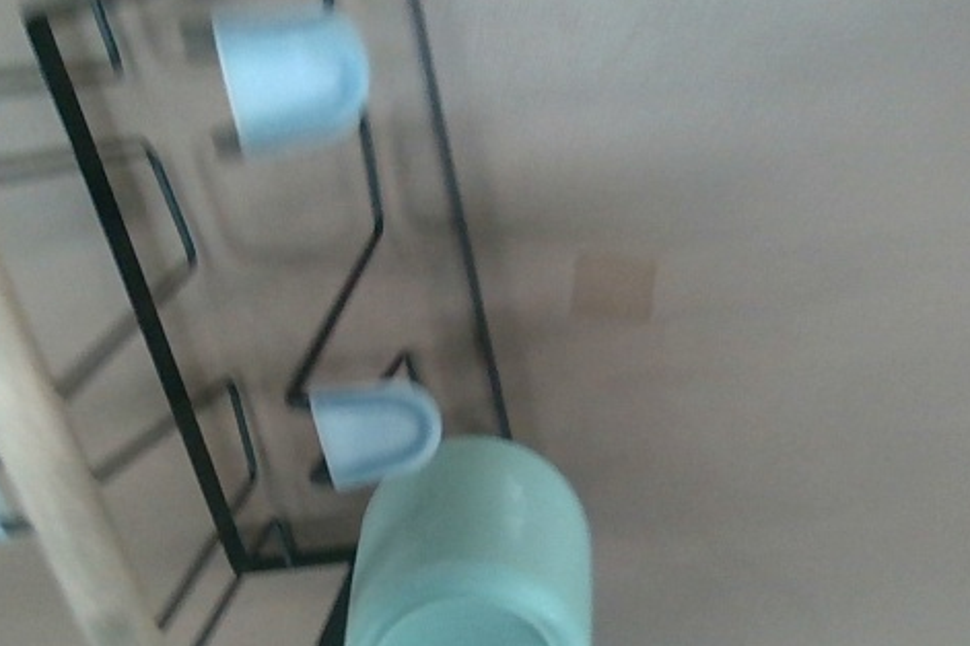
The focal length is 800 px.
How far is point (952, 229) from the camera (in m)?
0.28
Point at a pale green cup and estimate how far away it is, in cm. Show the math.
Pixel: (470, 612)
Endpoints: (351, 611), (590, 611)
Size in pixels = 590 − 351 = 239 px
Real size ≈ 6.0 cm
Distance = focal length × real size ÷ size in pixels = 800 × 6.0 ÷ 239 = 20.1 cm
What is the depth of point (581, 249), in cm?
29.0
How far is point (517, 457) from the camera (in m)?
0.24
